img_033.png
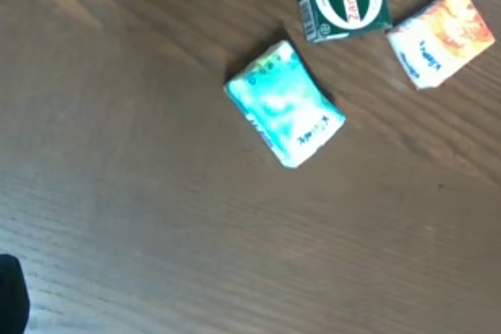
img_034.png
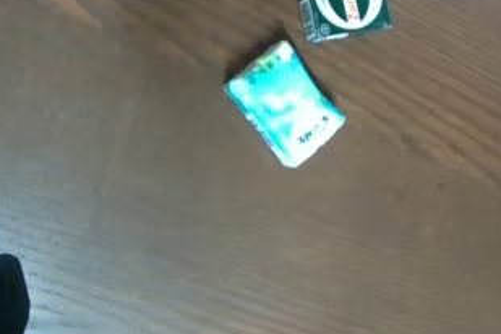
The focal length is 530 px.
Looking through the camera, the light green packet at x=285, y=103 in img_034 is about 36 centimetres away.
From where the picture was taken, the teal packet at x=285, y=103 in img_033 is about 36 centimetres away.
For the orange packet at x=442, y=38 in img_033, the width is 5 centimetres.
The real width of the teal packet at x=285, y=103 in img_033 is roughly 5 centimetres.
